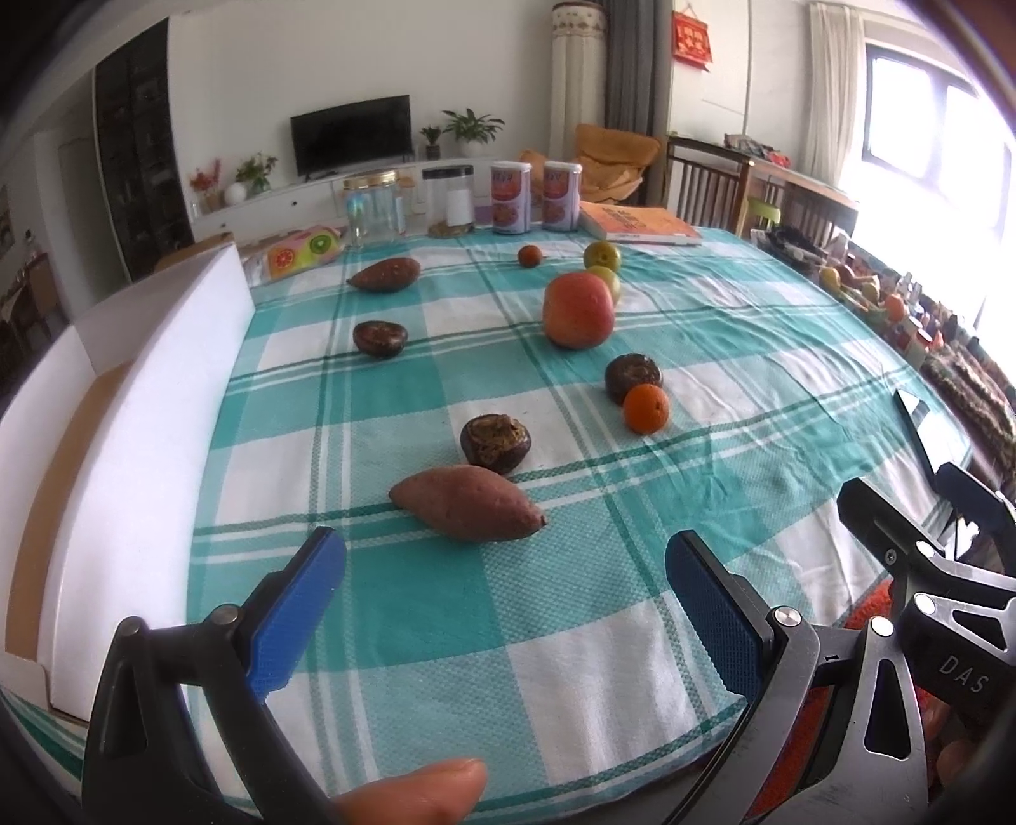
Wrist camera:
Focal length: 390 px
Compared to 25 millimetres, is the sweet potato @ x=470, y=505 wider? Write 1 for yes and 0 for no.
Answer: 1
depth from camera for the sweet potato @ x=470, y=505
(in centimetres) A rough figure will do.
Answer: Around 19 centimetres
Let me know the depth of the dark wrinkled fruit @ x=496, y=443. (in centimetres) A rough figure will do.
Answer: Around 23 centimetres
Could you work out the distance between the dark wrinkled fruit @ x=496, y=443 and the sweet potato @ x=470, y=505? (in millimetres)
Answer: Around 53 millimetres
